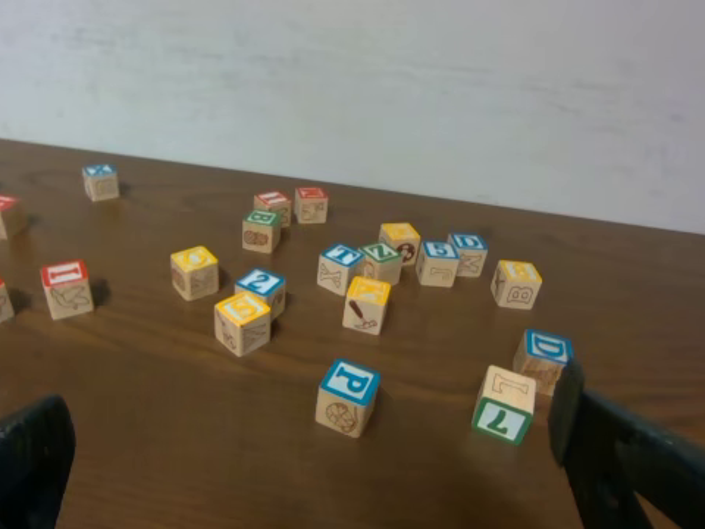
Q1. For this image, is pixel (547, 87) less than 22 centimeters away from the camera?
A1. nope

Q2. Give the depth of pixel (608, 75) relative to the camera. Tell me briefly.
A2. 49.3 centimeters or so.

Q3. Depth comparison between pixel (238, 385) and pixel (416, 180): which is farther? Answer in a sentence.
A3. Pixel (416, 180) is farther.

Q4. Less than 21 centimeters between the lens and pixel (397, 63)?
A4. nope

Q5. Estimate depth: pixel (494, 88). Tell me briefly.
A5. Close to 51.0 centimeters.

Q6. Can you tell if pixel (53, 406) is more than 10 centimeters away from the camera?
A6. nope

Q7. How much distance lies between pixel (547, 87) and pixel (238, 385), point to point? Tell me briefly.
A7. 42.5 centimeters or so.

